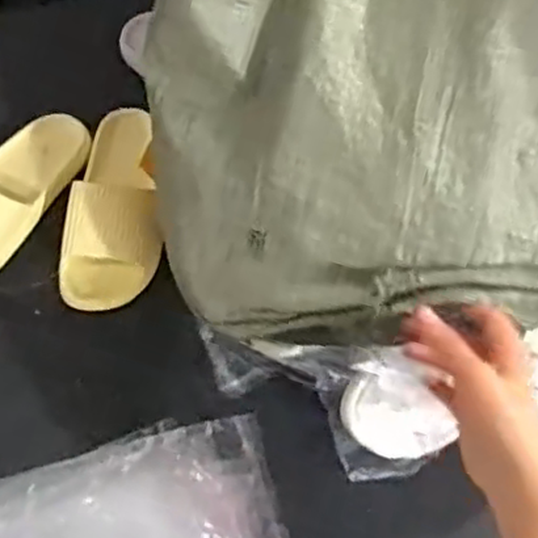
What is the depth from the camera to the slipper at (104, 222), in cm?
85.2
